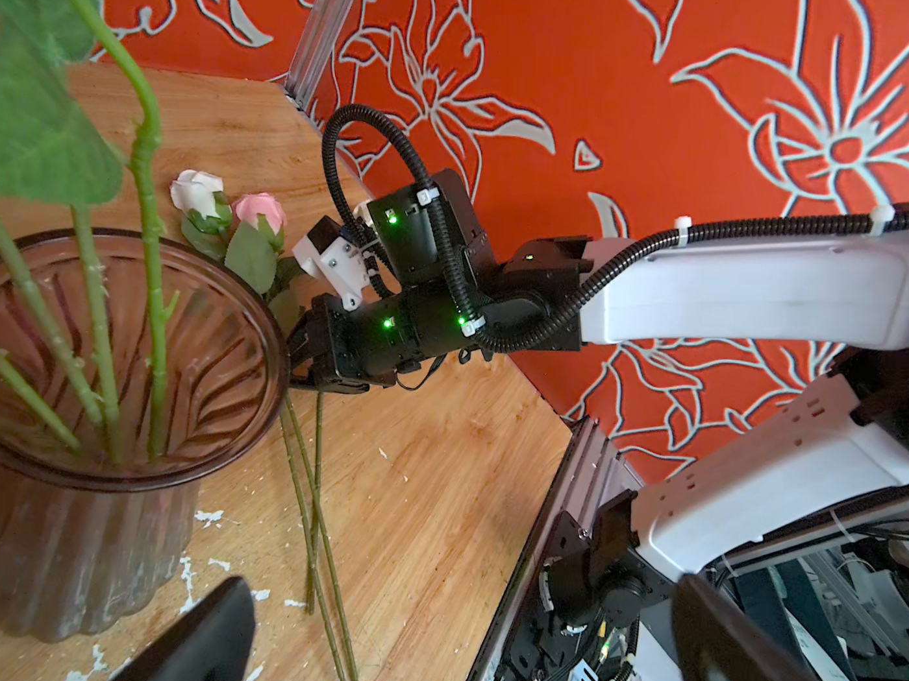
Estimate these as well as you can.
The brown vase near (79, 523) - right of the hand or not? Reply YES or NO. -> NO.
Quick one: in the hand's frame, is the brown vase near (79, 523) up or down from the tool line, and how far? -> 1.9 inches down.
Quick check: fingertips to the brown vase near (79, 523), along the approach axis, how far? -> 2.6 inches.
